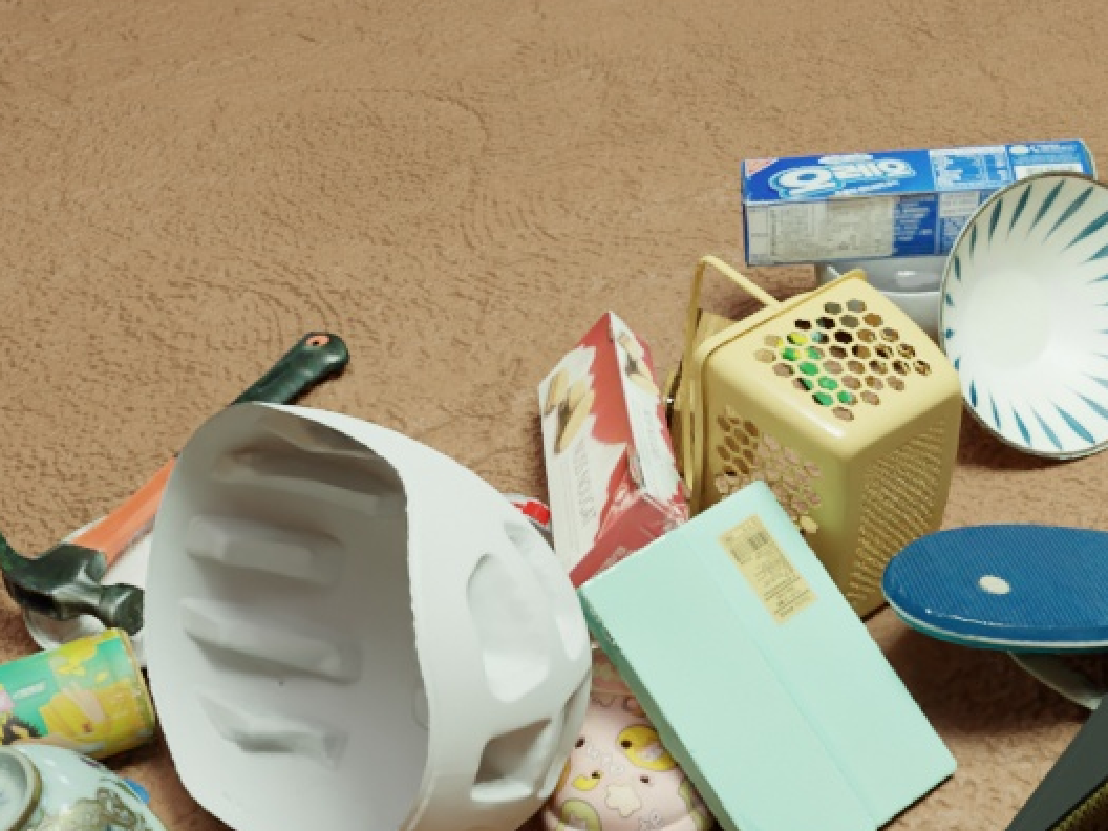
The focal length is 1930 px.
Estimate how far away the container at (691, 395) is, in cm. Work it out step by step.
Endpoints: (759, 310), (691, 481)
Actual span ≈ 11.8 cm
Span in pixels = sqrt((759 - 691)^2 + (481 - 310)^2) = 184 px
Distance = focal length * actual span / span in pixels = 1930 * 11.8 / 184 = 123.8 cm
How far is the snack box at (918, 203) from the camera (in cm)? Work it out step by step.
Endpoints: (742, 196), (1094, 174)
Actual span ≈ 23.3 cm
Span in pixels = sqrt((1094 - 742)^2 + (196 - 174)^2) = 353 px
Distance = focal length * actual span / span in pixels = 1930 * 23.3 / 353 = 127.4 cm
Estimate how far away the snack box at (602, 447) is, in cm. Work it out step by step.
Endpoints: (590, 327), (639, 548)
Actual span ≈ 13.5 cm
Span in pixels = sqrt((639 - 590)^2 + (548 - 327)^2) = 226 px
Distance = focal length * actual span / span in pixels = 1930 * 13.5 / 226 = 115.3 cm
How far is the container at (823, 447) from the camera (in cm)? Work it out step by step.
Endpoints: (859, 273), (859, 614)
Actual span ≈ 19.4 cm
Span in pixels = 614 - 273 = 341 px
Distance = focal length * actual span / span in pixels = 1930 * 19.4 / 341 = 109.8 cm
